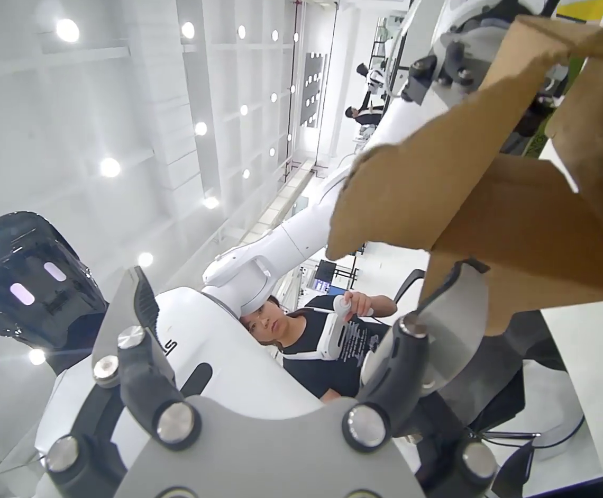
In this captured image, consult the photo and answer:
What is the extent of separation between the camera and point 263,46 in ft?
17.239

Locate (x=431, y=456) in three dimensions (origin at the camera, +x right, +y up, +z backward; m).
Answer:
(0.037, -0.059, -0.071)

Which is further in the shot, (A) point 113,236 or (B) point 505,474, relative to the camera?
(A) point 113,236

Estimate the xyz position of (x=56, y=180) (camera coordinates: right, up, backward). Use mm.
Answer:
(-3219, 905, -2920)

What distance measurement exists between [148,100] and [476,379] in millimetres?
4901

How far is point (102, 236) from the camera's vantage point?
365.0 cm

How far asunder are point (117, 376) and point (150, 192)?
4.995 metres

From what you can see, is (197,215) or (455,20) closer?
(455,20)

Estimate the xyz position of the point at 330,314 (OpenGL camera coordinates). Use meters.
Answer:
(0.083, -0.212, -0.823)

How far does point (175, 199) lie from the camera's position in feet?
14.536

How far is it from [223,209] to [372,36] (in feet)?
16.215

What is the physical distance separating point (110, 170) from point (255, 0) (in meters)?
4.381

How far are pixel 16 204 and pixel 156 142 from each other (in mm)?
2100

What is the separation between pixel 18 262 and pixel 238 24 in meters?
6.030

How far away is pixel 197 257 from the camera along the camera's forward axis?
200.89 inches

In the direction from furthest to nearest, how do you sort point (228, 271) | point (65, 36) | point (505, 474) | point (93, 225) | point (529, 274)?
point (93, 225) > point (65, 36) > point (505, 474) > point (228, 271) > point (529, 274)

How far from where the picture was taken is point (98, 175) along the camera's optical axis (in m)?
3.384

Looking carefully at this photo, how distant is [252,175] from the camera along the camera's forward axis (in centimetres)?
617.4

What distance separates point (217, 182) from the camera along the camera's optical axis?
510.8cm

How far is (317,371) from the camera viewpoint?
0.800 m

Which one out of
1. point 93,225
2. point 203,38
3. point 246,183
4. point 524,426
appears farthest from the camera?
point 246,183

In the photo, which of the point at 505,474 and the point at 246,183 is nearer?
the point at 505,474

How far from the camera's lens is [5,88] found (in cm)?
220.7
